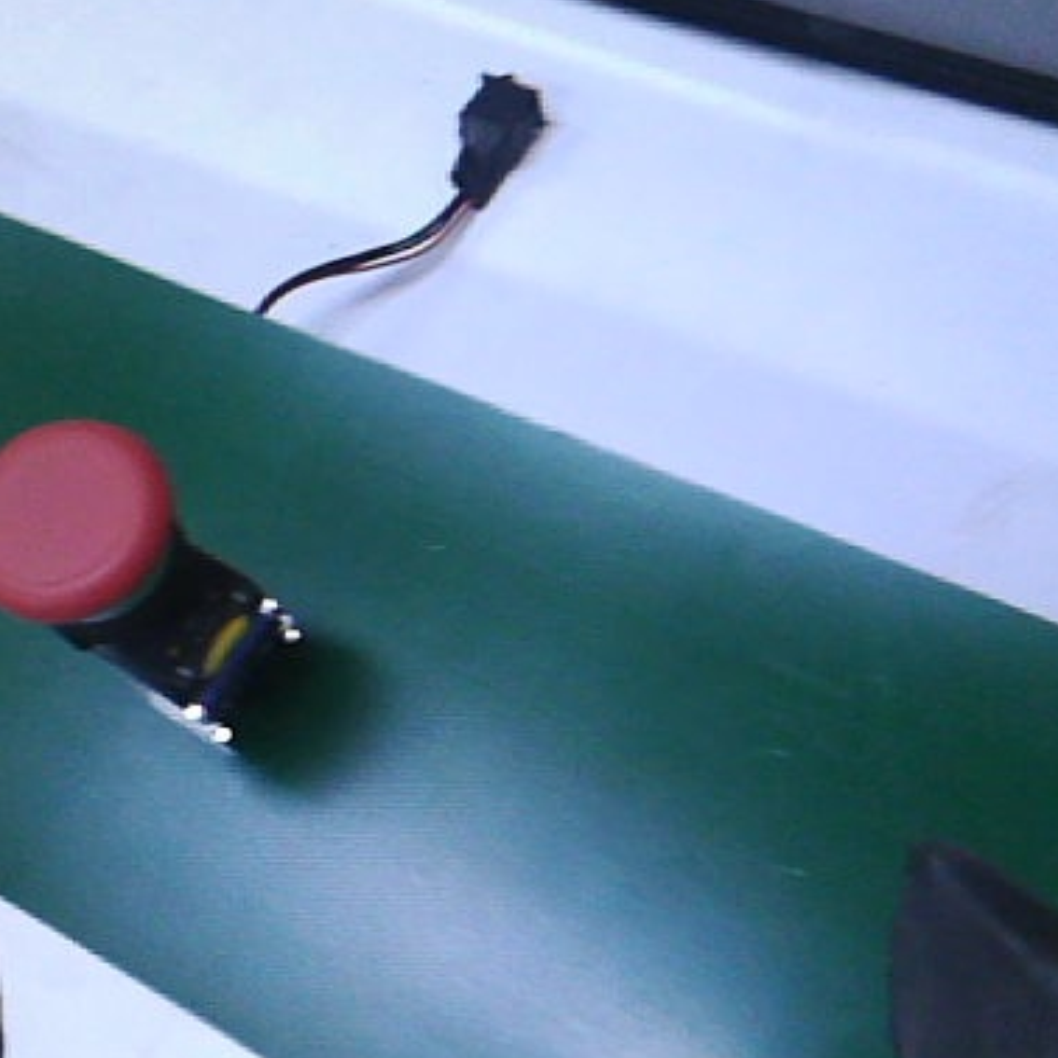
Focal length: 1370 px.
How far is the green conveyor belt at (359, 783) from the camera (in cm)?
29.0
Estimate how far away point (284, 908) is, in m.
0.28
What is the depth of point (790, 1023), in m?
0.25
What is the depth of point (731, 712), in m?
0.28
